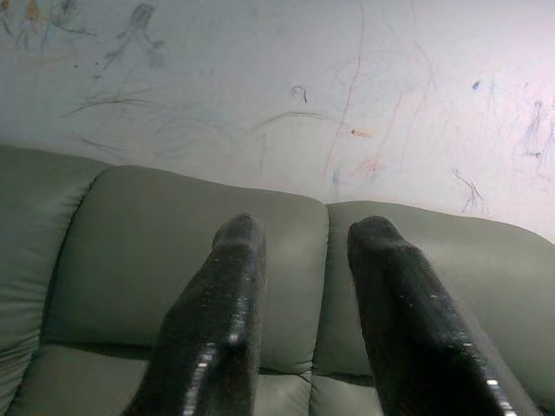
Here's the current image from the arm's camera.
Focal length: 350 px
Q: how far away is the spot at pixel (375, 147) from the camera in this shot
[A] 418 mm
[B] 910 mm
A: [B] 910 mm
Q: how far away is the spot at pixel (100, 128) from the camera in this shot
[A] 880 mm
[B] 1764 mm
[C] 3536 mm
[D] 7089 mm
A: [A] 880 mm
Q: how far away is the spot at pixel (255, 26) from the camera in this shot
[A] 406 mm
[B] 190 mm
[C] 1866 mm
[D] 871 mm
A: [D] 871 mm
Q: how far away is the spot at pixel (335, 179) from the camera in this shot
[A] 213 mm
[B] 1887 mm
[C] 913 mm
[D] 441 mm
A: [C] 913 mm
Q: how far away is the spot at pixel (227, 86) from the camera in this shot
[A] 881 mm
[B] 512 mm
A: [A] 881 mm
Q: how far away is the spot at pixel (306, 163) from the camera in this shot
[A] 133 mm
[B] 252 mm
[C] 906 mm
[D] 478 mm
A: [C] 906 mm
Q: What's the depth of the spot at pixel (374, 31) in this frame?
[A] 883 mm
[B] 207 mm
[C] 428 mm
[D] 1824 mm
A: [A] 883 mm
